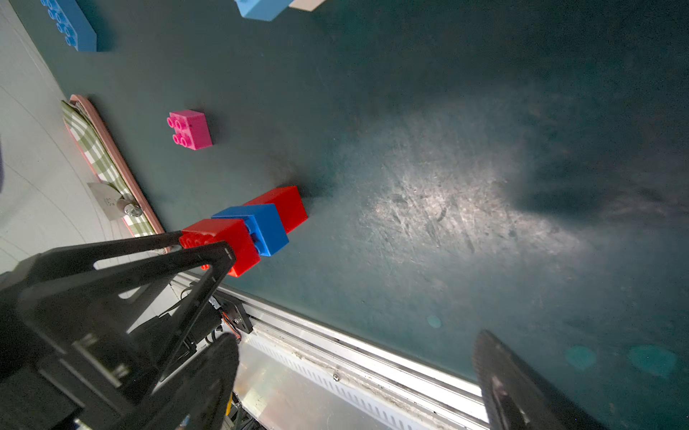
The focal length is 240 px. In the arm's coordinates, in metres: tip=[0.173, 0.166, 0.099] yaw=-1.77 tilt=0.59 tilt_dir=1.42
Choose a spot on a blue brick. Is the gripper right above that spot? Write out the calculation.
Blue brick: at (259, 215)
Spot straight below the gripper: (427, 234)
Gap right in the image ~ -0.104 m
Gap up in the image ~ 0.005 m
Image right, in the arm's axes = (cos(yaw), sin(yaw)) = (cos(-1.77), sin(-1.77)) = (-0.198, -0.980)
Image up, in the arm's axes = (-sin(yaw), cos(yaw)) = (0.980, -0.198)
Move = gap right * image right + gap up * image up = -0.104 * (-0.198, -0.980) + 0.005 * (0.980, -0.198) = (0.025, 0.101) m
Target = tip + move = (0.173, 0.166) + (0.025, 0.101) = (0.198, 0.267) m
Distance to move = sqrt(0.025**2 + 0.101**2) = 0.104 m
Lined up (within 0.02 m)? 0.104 >= 0.02, so no
